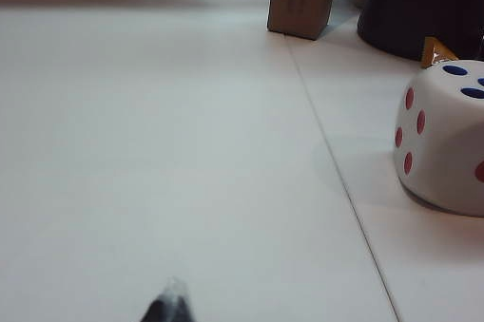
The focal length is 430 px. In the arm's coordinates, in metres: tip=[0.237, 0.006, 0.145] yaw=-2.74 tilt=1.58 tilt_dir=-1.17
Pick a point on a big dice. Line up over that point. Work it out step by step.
Big dice: pixel (456, 140)
Going straight down, the gripper lands: below the image
Error right in the image ≈ 0.157 m
Error up in the image ≈ 0.168 m
Image right, in the arm's axes = (cos(yaw), sin(yaw)) = (cos(-2.74), sin(-2.74)) = (-0.920, -0.391)
Image up, in the arm's axes = (-sin(yaw), cos(yaw)) = (0.391, -0.920)
Move = error right × image right + error up × image up = 0.157 × (-0.920, -0.391) + 0.168 × (0.391, -0.920) = (-0.079, -0.216) m
Goal = tip + move = (0.237, 0.006) + (-0.079, -0.216) = (0.158, -0.210) m
Distance to move = √((-0.079)² + (-0.216)²) = 0.230 m
Lined up before the move (within 0.02 m)? 0.230 ≥ 0.02, so no
